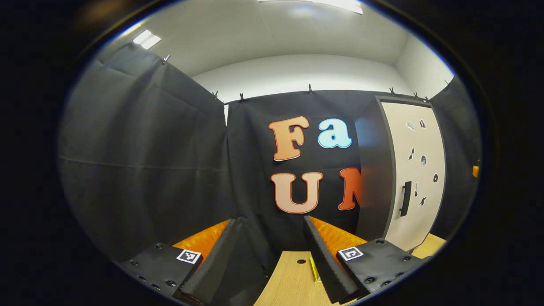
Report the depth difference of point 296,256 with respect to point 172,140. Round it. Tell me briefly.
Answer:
by 19 cm
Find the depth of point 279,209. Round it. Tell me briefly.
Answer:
About 93 cm from the camera.
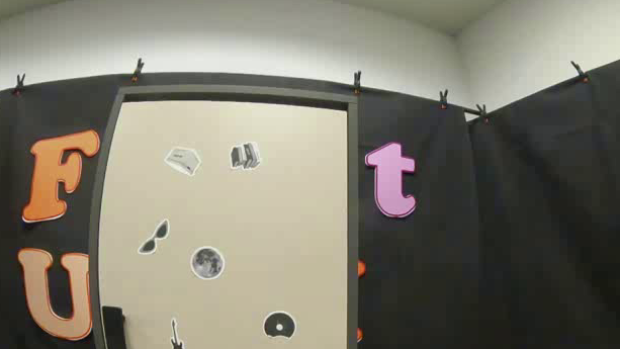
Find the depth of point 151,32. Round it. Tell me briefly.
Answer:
About 115 cm from the camera.
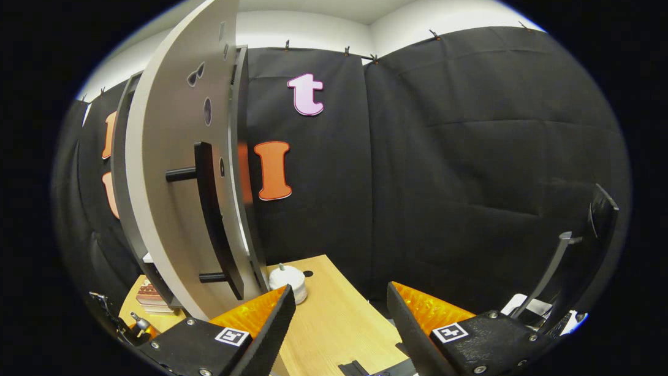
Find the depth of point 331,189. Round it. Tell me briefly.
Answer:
About 27 cm from the camera.
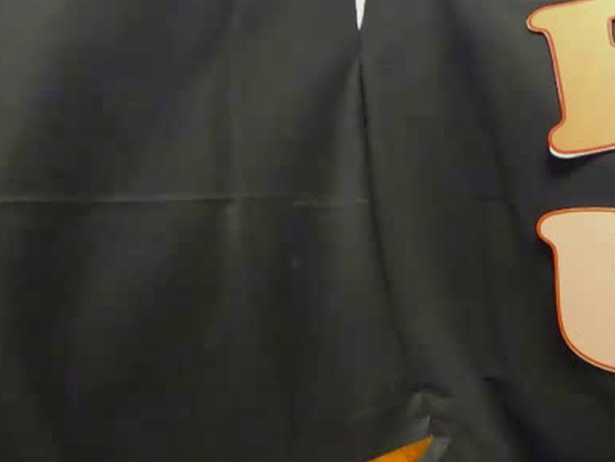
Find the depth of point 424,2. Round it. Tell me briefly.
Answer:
About 91 cm from the camera.
